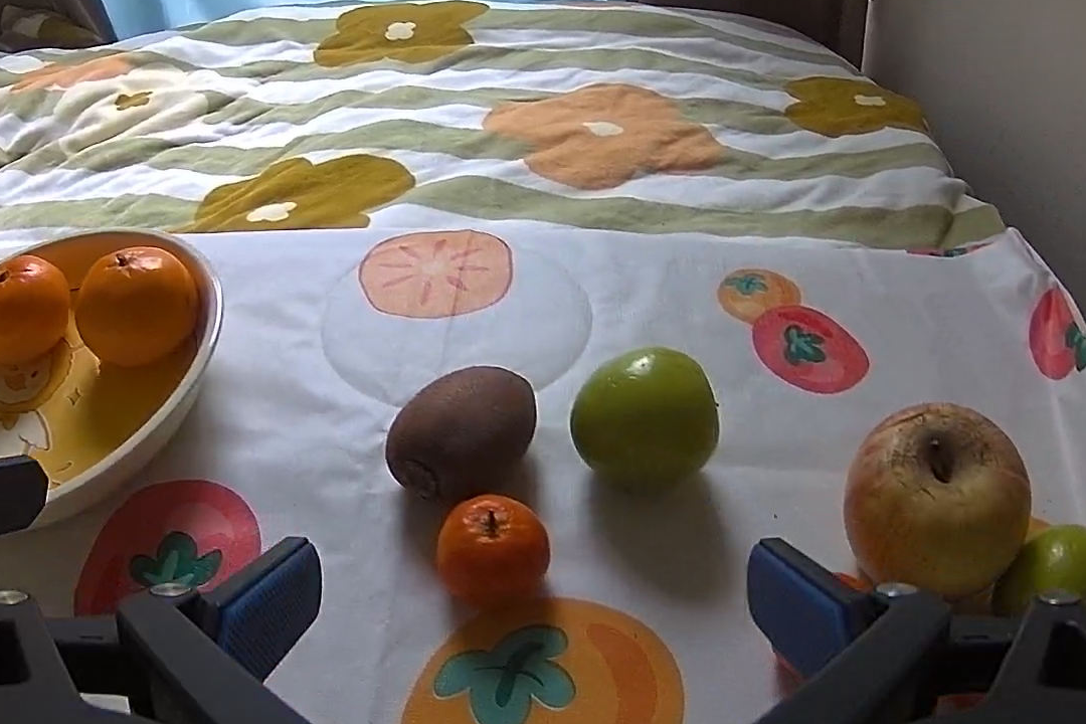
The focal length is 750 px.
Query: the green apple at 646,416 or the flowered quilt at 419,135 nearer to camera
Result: the green apple
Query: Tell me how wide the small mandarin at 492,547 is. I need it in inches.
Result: 1.5 in
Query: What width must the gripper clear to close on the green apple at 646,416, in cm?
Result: 5.5 cm
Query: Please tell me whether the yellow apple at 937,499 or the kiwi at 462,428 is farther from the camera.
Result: the kiwi
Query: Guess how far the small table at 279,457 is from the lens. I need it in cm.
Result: 29.8 cm
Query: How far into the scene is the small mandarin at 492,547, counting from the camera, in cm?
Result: 24.0 cm
